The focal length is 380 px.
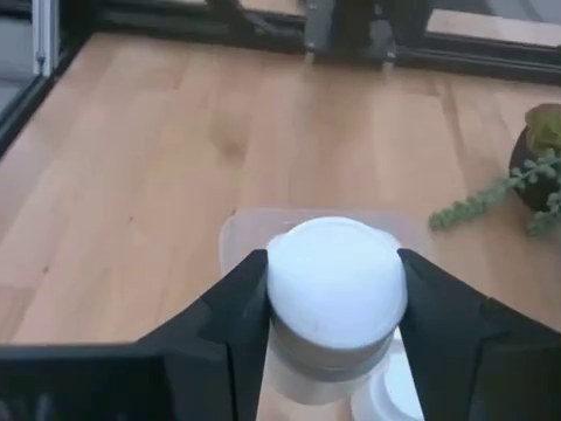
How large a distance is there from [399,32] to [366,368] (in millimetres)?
506

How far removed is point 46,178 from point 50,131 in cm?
6.5

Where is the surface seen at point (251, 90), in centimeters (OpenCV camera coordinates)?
(-3.4, -14.6, 46.4)

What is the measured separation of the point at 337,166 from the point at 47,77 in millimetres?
350

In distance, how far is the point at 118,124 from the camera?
0.41 m

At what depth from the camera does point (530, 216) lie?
37.5 centimetres

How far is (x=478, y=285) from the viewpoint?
1.067ft

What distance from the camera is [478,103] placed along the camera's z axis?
0.48 meters

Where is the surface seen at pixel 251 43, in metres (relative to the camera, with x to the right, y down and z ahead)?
(-0.038, -0.225, 0.513)

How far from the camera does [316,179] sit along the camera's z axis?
386 mm

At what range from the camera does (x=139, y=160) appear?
384mm

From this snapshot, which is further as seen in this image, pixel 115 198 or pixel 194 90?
pixel 194 90

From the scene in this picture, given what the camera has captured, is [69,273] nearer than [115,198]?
Yes

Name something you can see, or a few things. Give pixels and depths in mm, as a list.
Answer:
- trailing sprig [484,200]: 366 mm

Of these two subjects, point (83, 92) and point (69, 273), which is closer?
point (69, 273)

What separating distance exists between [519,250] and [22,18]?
25.99 inches

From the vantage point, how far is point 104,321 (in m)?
0.29

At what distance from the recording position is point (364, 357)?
0.281 ft
